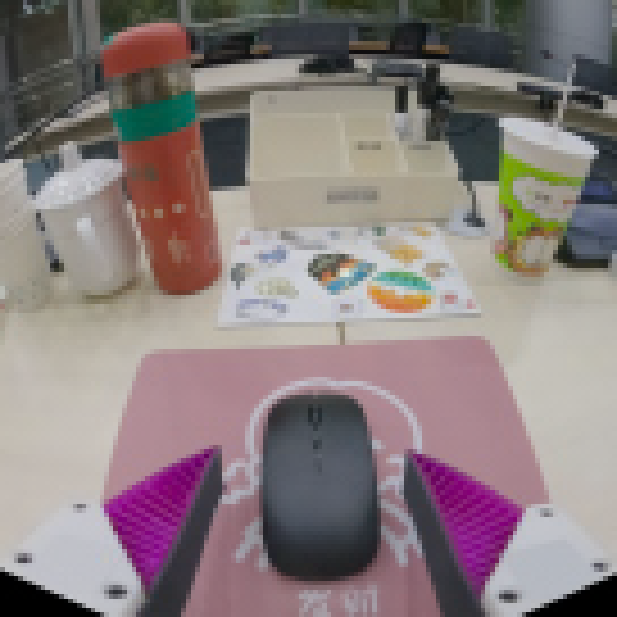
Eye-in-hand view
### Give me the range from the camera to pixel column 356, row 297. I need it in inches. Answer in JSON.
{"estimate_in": 12.7}

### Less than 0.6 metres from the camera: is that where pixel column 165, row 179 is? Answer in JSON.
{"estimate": true}

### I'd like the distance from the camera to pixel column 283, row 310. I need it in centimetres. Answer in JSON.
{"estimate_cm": 31.3}

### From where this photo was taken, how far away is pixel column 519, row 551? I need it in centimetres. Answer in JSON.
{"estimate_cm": 7.8}

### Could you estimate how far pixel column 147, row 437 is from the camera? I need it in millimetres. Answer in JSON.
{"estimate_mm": 227}

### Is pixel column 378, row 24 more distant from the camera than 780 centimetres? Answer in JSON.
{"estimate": false}

